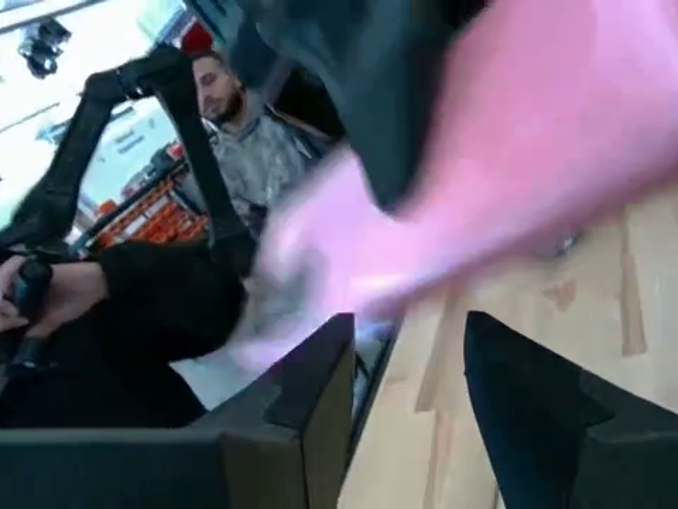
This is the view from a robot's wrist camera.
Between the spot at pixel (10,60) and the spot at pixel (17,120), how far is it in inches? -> 15.1
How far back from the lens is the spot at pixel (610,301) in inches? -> 12.3
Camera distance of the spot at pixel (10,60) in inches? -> 124.2
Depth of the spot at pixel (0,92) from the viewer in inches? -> 124.7
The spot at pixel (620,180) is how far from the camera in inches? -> 2.9
